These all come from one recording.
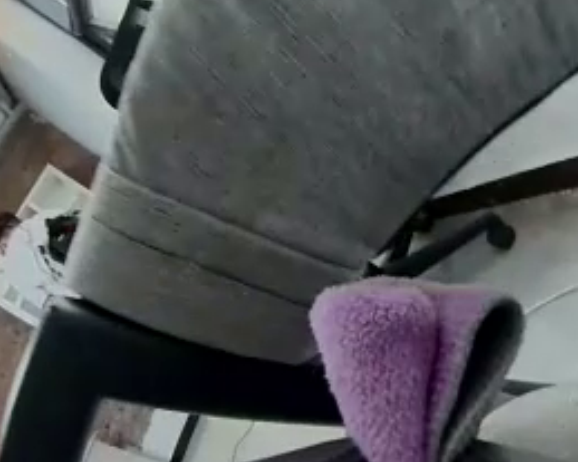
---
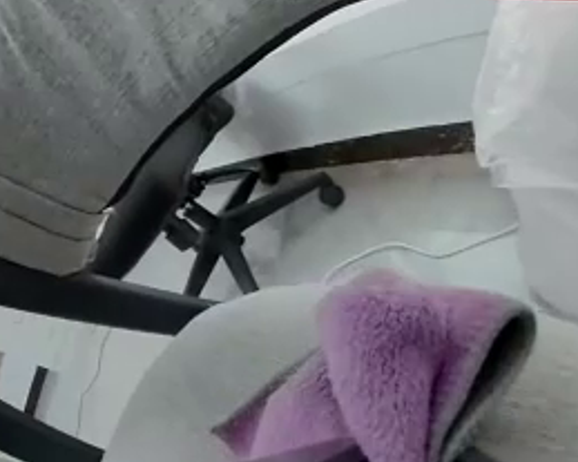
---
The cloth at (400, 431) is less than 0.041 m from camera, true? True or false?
false

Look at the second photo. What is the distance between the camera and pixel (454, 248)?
0.687 m

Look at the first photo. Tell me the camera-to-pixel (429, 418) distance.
0.079 m

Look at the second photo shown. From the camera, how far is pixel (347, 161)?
1.093 m

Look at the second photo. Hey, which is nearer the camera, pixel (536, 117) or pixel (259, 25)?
pixel (259, 25)

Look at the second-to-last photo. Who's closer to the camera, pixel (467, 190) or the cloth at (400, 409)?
the cloth at (400, 409)

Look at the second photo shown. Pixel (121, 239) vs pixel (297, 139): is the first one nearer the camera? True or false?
true

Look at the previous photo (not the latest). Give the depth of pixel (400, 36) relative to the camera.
0.106 m

